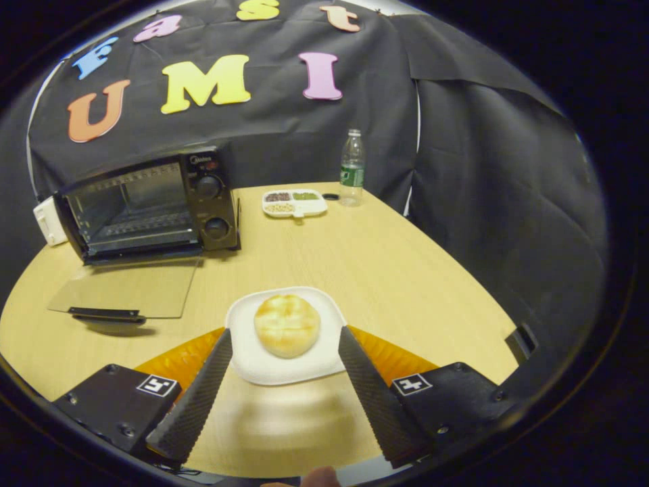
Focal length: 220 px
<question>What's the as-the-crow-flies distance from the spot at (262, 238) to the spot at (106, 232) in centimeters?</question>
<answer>35.2 centimeters</answer>
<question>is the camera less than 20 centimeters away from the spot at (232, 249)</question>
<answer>no</answer>
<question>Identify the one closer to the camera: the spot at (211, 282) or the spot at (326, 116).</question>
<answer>the spot at (211, 282)</answer>
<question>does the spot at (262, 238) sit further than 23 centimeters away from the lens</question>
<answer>yes</answer>
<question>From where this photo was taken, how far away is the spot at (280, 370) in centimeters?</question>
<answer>18.4 centimeters</answer>
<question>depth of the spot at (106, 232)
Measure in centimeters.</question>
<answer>27.5 centimeters</answer>
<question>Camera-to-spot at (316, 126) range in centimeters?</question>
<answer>75.1 centimeters</answer>
